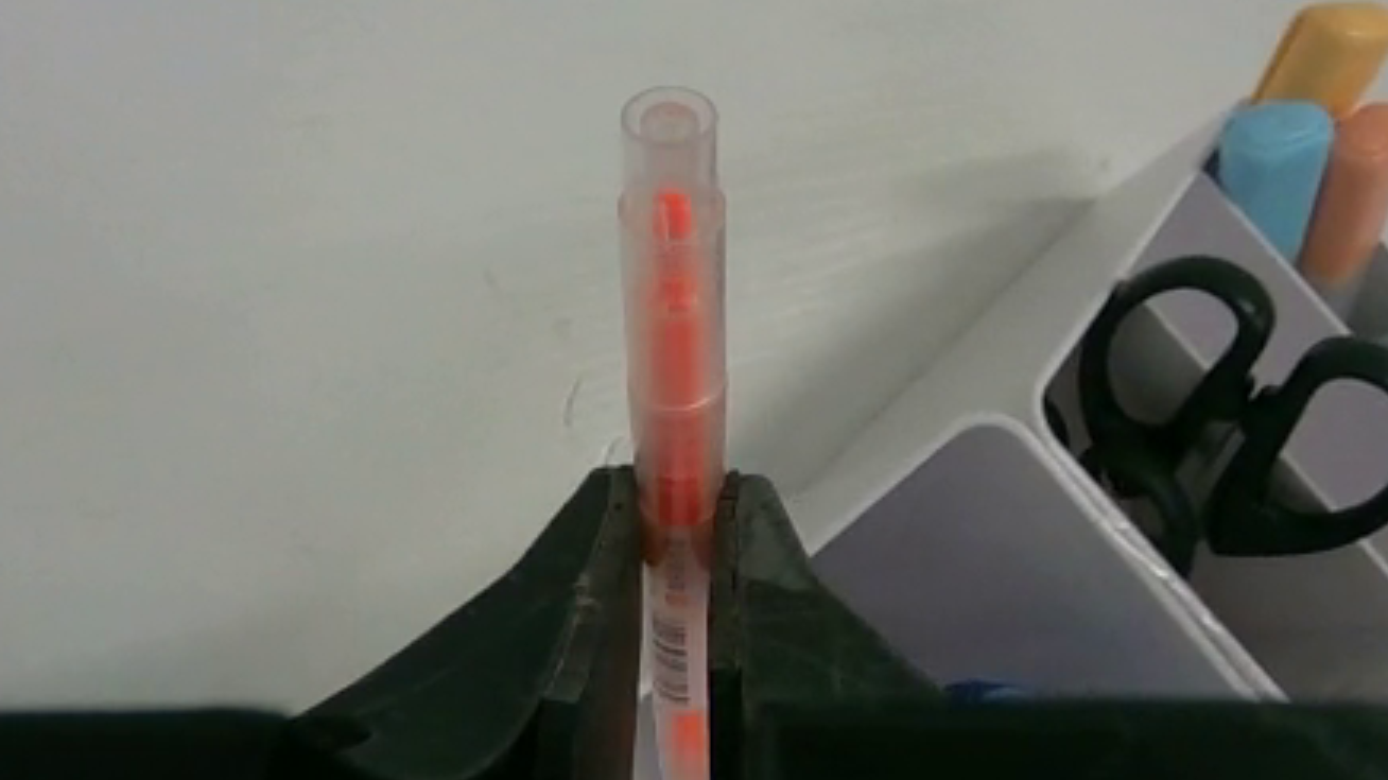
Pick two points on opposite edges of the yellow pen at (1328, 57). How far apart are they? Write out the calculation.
True size ≈ 2.1 cm
Opposite edges: (1288, 33), (1370, 82)
Size in pixels = sqrt((1370 - 1288)^2 + (82 - 33)^2) = 96 px
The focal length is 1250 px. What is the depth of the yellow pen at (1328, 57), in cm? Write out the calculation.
Distance from the camera = focal length * true size / size in pixels = 1250 * 2.1 / 96 = 27.3 cm
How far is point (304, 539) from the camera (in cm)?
29.8
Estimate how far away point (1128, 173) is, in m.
0.38
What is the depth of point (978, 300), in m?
0.36
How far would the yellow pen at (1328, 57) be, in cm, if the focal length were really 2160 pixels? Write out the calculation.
Distance from the camera = focal length * true size / size in pixels = 2160 * 2.1 / 96 = 47.2 cm
